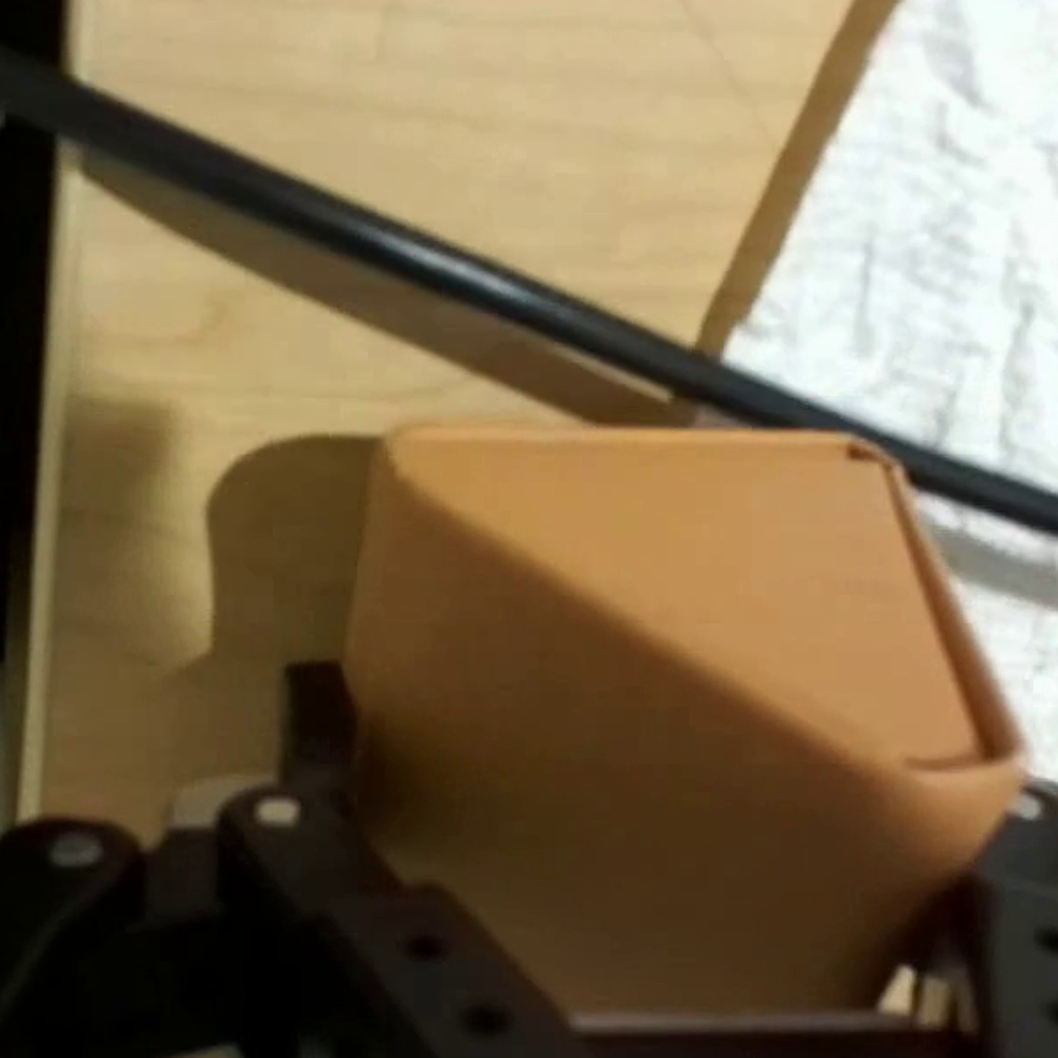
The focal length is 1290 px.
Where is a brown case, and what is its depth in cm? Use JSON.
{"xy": [675, 669], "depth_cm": 12.0}
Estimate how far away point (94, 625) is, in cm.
17.1
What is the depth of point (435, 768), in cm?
14.5
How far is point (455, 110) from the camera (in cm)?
15.1
